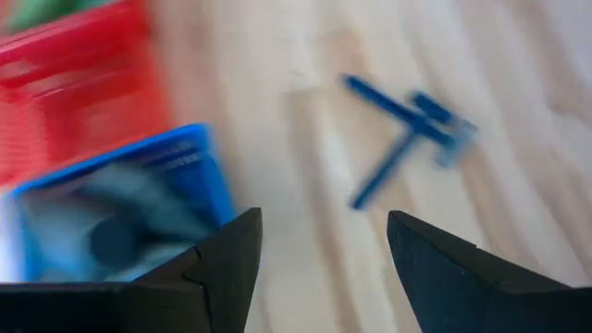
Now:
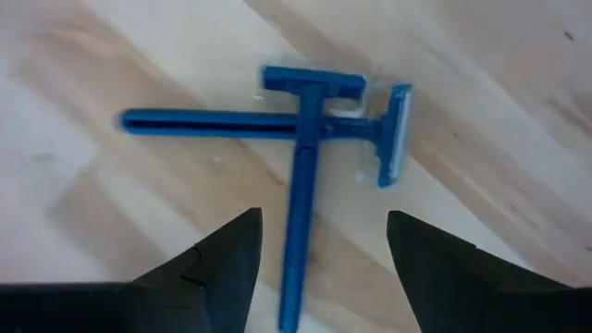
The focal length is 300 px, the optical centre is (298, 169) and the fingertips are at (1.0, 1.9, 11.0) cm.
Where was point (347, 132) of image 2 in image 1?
[434, 135]
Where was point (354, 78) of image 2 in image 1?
[446, 113]
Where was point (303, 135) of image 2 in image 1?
[416, 126]
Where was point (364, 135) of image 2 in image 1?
[441, 141]
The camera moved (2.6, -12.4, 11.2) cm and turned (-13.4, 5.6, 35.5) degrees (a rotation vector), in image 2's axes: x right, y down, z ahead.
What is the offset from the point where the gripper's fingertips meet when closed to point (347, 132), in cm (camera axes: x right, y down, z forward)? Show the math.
Match in image 1: (434, 135)
Lens distortion: small
Without the rotation = (434, 135) rotated by (13.4, -5.6, -35.5) degrees = (343, -2)
Shift in y = -2 - 132 = -134 px
Pixels from centre = -2 - 169 = -171 px
Depth = (focal length * move down - pixels from centre * move ahead) / shift = (300 * (-12.4) - (-171) * 11.2) / (-134) = (-3720 - (-1915.2)) / (-134) = -1804.8 / (-134) = 13.5 cm
Right of the camera = (x - centre x) * depth / focal length = (347 - 298) * 13.5 / 300 = 2.2 cm
Down from the camera = (y - centre y) * depth / focal length = (132 - 169) * 13.5 / 300 = -1.7 cm
Offset = (right, down, depth) - fingertips = (2.2, -1.7, 13.5) - (1.0, 1.9, 11.0) = (1.2, -3.6, 2.5) cm
Between the fingers? no
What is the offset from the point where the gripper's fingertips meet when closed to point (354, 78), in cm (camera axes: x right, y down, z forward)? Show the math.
Match in image 1: (446, 113)
Lens distortion: small
Without the rotation = (446, 113) rotated by (13.4, -5.6, -35.5) degrees = (341, -31)
Shift in y = -31 - 78 = -109 px
Pixels from centre = -31 - 169 = -200 px
Depth = (focal length * move down - pixels from centre * move ahead) / shift = (300 * (-12.4) - (-200) * 11.2) / (-109) = (-3720 - (-2240)) / (-109) = -1480 / (-109) = 13.6 cm
Right of the camera = (x - centre x) * depth / focal length = (354 - 298) * 13.6 / 300 = 2.5 cm
Down from the camera = (y - centre y) * depth / focal length = (78 - 169) * 13.6 / 300 = -4.1 cm
Offset = (right, down, depth) - fingertips = (2.5, -4.1, 13.6) - (1.0, 1.9, 11.0) = (1.5, -6.0, 2.6) cm
Between the fingers? no
